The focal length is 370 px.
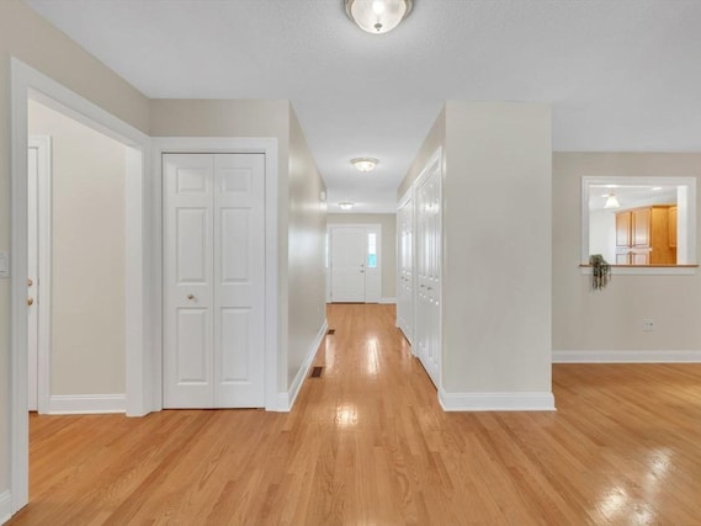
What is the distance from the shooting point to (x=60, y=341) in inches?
114

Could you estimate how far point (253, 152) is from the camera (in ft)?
9.53

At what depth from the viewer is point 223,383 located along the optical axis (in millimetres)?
2931

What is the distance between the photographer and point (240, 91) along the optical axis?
2.77m

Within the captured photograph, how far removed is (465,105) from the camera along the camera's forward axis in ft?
9.25

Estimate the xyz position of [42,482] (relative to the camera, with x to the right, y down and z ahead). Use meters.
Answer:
(-1.64, 1.17, 2.04)

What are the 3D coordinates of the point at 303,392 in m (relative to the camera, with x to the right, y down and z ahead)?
(-0.41, 1.15, 3.28)

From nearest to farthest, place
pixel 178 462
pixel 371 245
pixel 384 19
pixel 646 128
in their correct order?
pixel 384 19 → pixel 178 462 → pixel 646 128 → pixel 371 245

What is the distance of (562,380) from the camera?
3.54 meters

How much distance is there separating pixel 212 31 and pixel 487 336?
2.72 m

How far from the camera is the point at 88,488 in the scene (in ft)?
6.47

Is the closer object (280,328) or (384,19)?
(384,19)

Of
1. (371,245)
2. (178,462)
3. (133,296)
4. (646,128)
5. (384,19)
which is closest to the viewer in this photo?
(384,19)

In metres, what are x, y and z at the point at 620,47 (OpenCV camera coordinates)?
(1.59, -1.27, 2.09)

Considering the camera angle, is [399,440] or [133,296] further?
[133,296]

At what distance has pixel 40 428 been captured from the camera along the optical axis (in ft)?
8.82

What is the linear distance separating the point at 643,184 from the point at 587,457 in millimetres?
3567

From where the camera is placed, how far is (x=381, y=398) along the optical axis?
3110mm

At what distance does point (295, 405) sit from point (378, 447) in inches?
36.9

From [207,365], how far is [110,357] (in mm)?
720

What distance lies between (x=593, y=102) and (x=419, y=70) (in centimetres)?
155

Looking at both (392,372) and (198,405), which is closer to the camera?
(198,405)

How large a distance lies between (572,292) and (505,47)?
3068mm
